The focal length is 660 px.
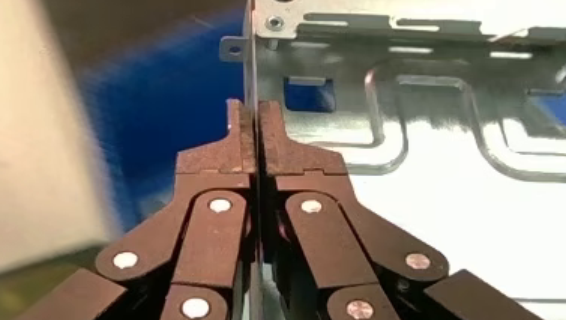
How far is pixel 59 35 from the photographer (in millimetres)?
449

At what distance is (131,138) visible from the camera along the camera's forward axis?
11.34 inches

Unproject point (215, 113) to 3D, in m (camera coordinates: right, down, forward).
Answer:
(-0.032, -0.022, 0.307)

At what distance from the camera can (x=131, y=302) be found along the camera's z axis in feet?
0.31

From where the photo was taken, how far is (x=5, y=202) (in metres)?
0.62

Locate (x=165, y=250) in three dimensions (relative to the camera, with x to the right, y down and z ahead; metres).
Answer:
(-0.019, 0.014, 0.103)

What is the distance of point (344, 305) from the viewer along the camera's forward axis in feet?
0.30

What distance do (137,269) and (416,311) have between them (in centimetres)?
4.2

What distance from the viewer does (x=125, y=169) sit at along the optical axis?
0.970 ft

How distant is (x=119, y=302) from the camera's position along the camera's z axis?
93 mm

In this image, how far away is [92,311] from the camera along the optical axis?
89 millimetres

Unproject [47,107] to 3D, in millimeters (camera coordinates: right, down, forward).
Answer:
(-263, -58, 704)

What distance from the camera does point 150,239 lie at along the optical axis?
0.10m
